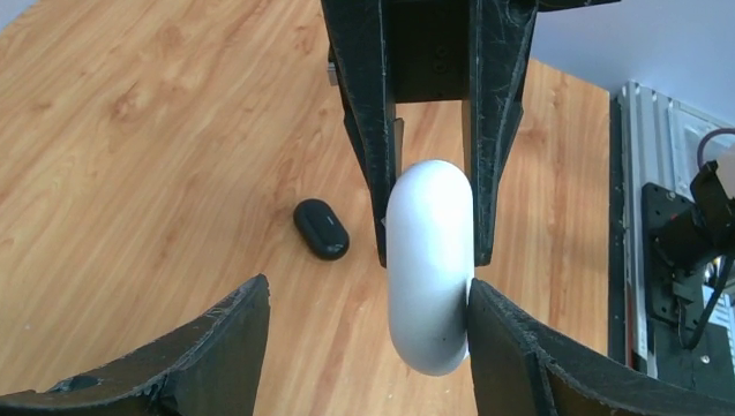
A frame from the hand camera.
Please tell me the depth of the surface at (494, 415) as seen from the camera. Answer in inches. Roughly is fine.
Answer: 4 in
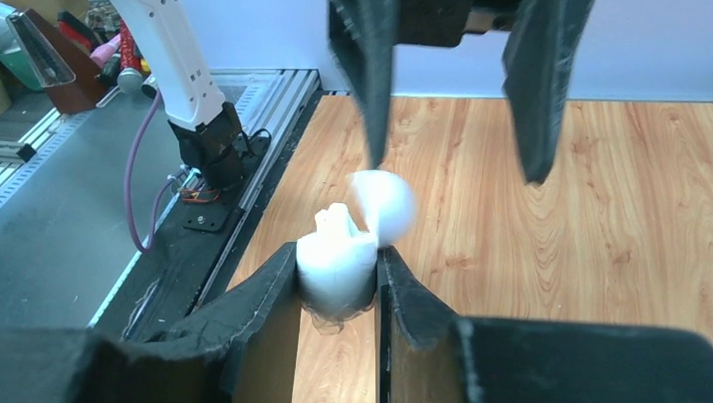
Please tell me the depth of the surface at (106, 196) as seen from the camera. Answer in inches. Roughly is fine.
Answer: 28 in
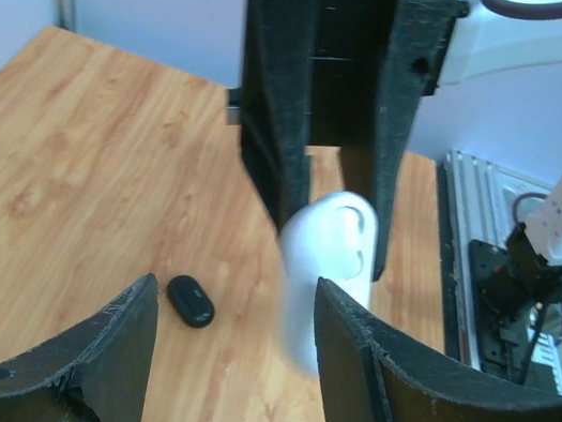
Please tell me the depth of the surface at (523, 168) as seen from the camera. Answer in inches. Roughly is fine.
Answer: 35 in
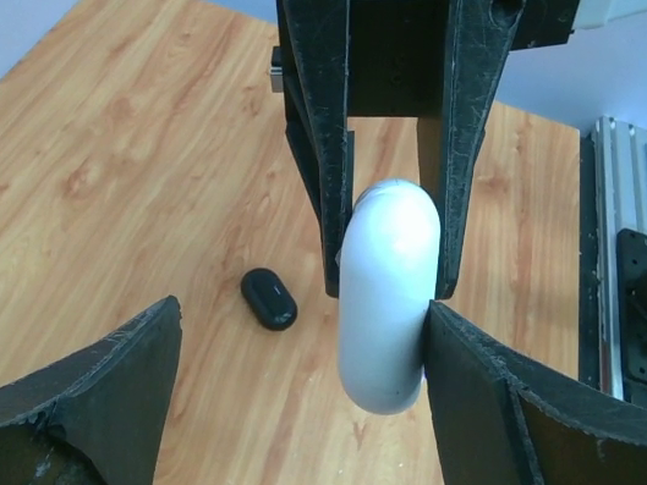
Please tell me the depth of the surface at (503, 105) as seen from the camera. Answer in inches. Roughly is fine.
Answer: 30 in
